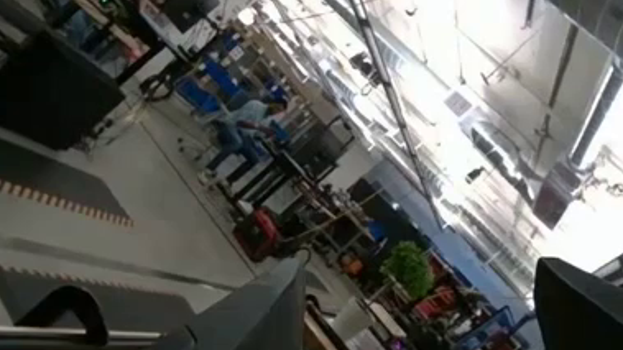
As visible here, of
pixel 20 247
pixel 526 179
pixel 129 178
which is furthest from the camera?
pixel 526 179

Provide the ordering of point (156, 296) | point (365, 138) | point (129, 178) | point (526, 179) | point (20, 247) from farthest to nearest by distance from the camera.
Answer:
point (365, 138) > point (526, 179) > point (129, 178) > point (156, 296) > point (20, 247)

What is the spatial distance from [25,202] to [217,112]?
11.191ft

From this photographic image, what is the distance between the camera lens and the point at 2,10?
3.662 metres

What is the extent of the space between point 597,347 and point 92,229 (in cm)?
366.2

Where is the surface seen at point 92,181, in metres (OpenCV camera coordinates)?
(-1.552, 0.052, 4.044)

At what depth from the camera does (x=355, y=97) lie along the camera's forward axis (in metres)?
6.004

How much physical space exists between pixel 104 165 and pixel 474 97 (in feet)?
11.712

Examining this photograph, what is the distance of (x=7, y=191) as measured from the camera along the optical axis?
3.028m

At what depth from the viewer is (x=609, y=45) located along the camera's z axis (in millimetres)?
2532

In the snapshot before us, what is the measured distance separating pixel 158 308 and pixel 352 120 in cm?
340.6

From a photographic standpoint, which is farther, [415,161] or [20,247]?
[415,161]

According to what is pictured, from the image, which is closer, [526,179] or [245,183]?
[526,179]

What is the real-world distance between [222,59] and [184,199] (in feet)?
5.665

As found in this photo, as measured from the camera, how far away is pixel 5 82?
3.583 meters

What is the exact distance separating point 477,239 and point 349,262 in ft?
4.840

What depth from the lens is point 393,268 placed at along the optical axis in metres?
2.150

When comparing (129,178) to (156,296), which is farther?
(129,178)

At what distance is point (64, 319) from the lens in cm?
75.1

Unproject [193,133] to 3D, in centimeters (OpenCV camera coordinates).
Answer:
(-138.5, -48.5, 661.7)

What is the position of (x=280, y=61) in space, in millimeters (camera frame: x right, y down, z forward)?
(-330, -1284, 6186)

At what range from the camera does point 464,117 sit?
5.509 meters

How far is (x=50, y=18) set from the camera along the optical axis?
160.52 inches
